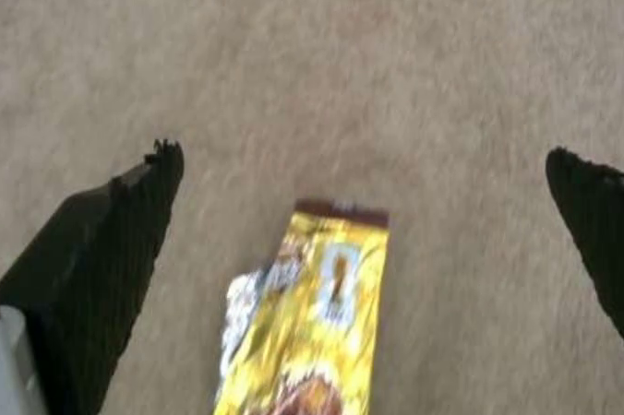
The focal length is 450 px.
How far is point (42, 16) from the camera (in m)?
0.257
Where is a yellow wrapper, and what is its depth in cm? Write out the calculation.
Pixel: (294, 395)
Edge pixels: (248, 324), (375, 338)
Span in pixels = sqrt((375 - 248)**2 + (338 - 324)**2) = 128 px
True span ~ 6.2 cm
Depth = focal length * true span / span in pixels = 450 * 6.2 / 128 = 21.8 cm
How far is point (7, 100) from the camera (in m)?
0.241
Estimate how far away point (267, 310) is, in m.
0.221
